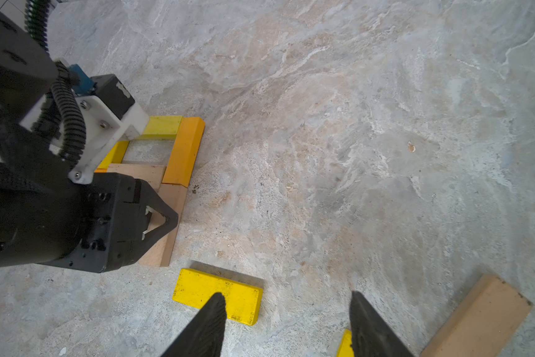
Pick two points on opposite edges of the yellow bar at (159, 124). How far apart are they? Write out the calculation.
Actual size ≈ 3.3 cm
Edge pixels: (159, 116), (159, 139)
Size in pixels = 139 - 116 = 23 px
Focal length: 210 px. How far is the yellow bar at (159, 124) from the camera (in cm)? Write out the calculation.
Distance from the camera = focal length × actual size / size in pixels = 210 × 3.3 / 23 = 30.1 cm
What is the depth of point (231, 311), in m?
0.205
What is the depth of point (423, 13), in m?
0.292
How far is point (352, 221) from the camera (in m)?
0.222
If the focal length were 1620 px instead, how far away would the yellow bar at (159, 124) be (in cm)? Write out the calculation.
Distance from the camera = focal length × actual size / size in pixels = 1620 × 3.3 / 23 = 232.4 cm
